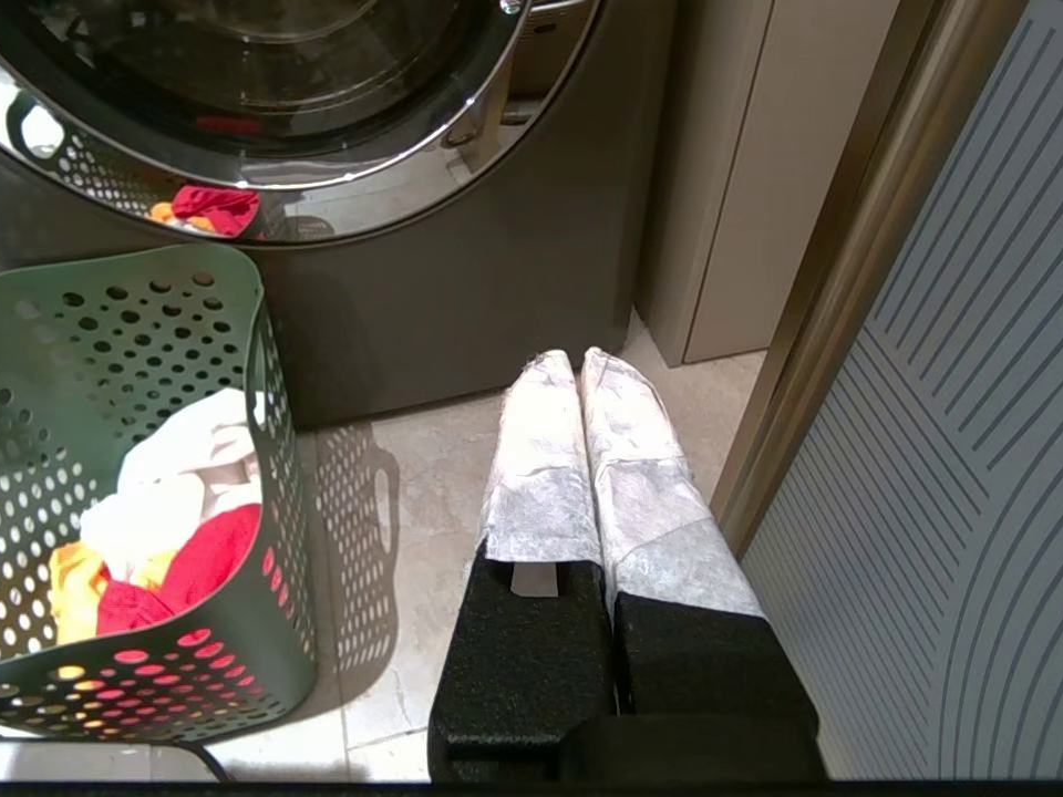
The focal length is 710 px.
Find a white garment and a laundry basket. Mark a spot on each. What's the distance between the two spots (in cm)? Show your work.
White garment: pixel (188, 477), depth ~ 72.2 cm
Laundry basket: pixel (70, 350), depth ~ 67.6 cm
Gap across the image ~ 15.8 cm
Depth gap = 72.2 - 67.6 = 4.6 cm
Total distance = sqrt(gap across the image**2 + depth gap**2) = sqrt(15.8**2 + 4.6**2) = 16.5 cm
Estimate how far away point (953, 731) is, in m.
0.406
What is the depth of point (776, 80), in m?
0.627
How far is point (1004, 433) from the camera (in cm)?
32.7
